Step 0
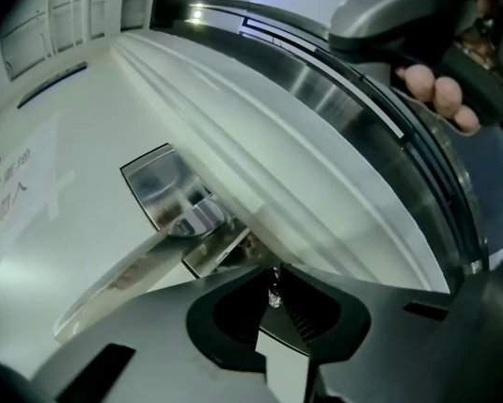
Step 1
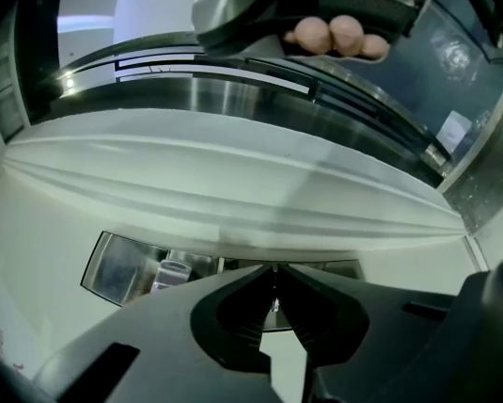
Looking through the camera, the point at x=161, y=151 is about one hundred sixty millimetres away.
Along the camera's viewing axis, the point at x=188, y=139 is one hundred seventy-two millimetres out.
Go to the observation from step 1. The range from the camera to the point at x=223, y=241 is one hundred forty-four millimetres.
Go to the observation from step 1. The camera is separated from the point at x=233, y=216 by one hundred thirty-seven millimetres.
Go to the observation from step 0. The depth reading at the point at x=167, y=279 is one hundred ten millimetres.
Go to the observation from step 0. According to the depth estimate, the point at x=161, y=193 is one hundred thirty-two millimetres from the camera.
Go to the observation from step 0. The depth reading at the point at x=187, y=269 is one hundred nineteen millimetres.
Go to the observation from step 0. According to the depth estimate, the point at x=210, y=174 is one hundred sixty-two millimetres from the camera.
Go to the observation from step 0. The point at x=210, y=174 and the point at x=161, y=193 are fifty-six millimetres apart.
